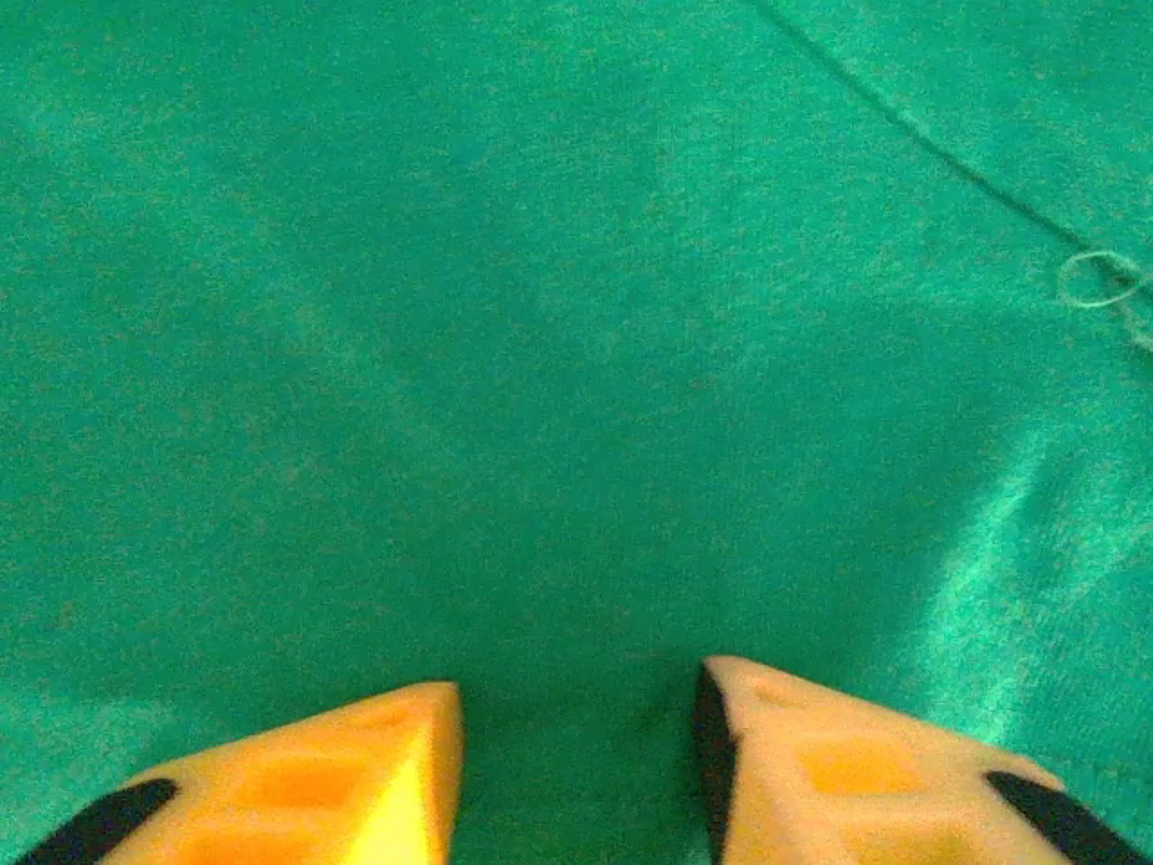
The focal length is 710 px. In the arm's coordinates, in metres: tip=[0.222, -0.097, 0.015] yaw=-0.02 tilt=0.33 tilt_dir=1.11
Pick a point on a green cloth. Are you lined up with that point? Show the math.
Green cloth: at (534, 352)
Going straight down, the gripper lands at: (569, 669)
Offset right in the image ~ -0.004 m
Offset up in the image ~ 0.045 m
Image right, in the arm's axes = (cos(yaw), sin(yaw)) = (cos(-0.02), sin(-0.02)) = (1.000, -0.020)
Image up, in the arm's axes = (-sin(yaw), cos(yaw)) = (0.020, 1.000)
Move = offset right * image right + offset up * image up = -0.004 * (1.000, -0.020) + 0.045 * (0.020, 1.000) = (-0.003, 0.045) m
Target = tip + move = (0.222, -0.097) + (-0.003, 0.045) = (0.219, -0.052) m
Distance to move = sqrt((-0.003)**2 + 0.045**2) = 0.045 m
Lined up (within 0.02 m)? 0.045 >= 0.02, so no
